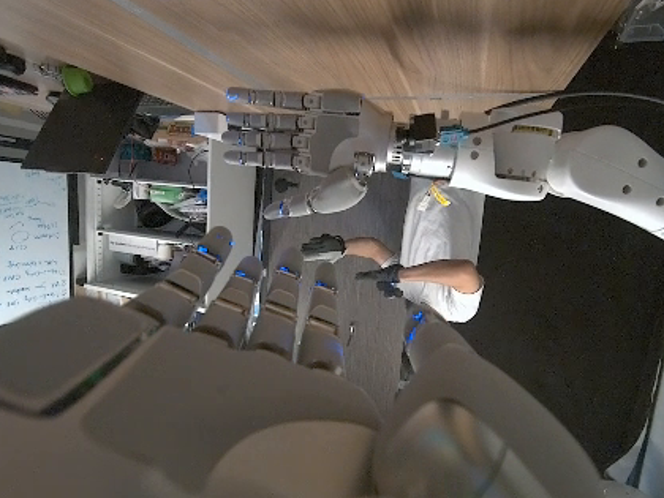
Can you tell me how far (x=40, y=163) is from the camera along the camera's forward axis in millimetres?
770

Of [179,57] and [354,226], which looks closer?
[179,57]

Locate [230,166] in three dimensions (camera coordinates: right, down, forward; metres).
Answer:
(-0.543, -0.401, 1.898)

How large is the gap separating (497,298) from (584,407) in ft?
2.136

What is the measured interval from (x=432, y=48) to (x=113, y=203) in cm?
223.0

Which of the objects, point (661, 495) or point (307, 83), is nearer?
point (307, 83)

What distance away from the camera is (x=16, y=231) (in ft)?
5.569

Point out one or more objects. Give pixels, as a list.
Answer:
- person [441,266]

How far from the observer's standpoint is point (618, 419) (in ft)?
5.509

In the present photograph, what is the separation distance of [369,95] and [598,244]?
5.402 ft

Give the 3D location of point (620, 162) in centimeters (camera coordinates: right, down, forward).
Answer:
(30.3, -8.4, 36.9)

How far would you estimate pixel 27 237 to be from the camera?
1743mm

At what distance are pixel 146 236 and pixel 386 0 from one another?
6.767ft

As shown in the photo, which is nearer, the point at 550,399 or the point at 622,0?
the point at 622,0

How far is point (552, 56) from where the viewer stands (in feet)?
1.318

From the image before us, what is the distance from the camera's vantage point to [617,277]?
1657 mm

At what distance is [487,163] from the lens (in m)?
0.424

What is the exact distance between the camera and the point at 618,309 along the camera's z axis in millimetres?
1660
